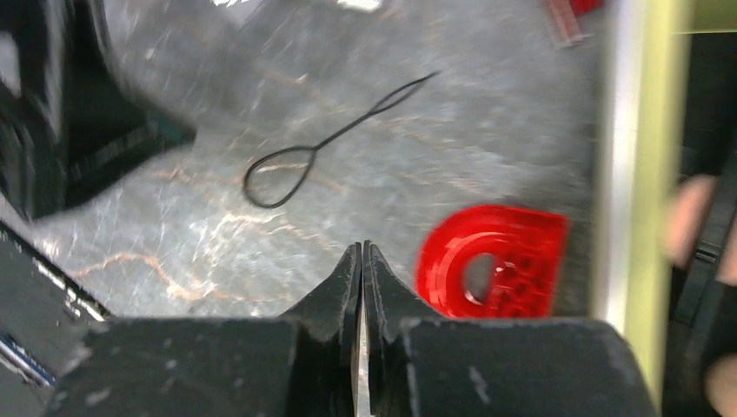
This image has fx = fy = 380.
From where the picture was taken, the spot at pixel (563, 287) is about 239 mm away.
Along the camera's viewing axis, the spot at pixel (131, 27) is 252 mm out.
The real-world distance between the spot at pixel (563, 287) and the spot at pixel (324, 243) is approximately 157 mm.
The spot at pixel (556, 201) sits 238 mm from the camera.
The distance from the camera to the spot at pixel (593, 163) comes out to 235 mm.
